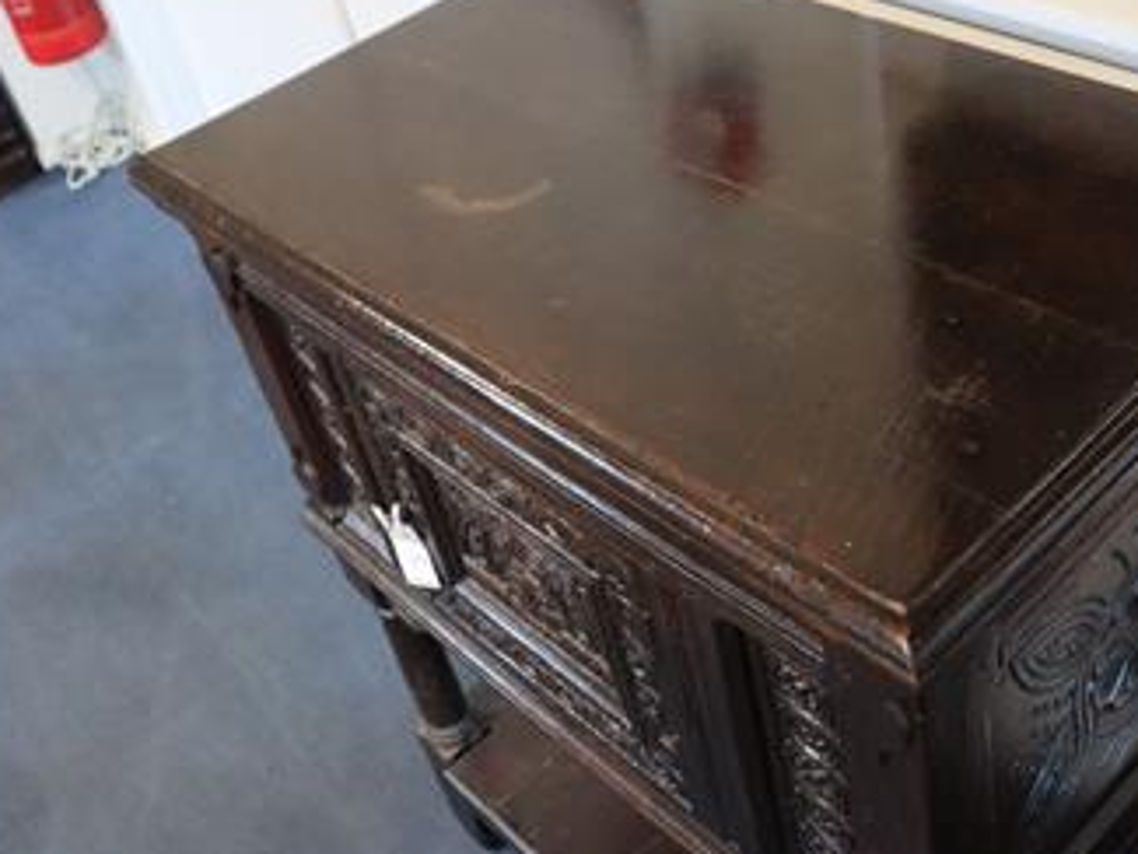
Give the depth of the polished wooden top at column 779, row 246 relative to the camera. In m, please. 1.506 m.
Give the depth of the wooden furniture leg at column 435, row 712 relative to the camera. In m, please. 2.174 m.
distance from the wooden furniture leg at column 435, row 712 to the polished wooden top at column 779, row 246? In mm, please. 874 mm.
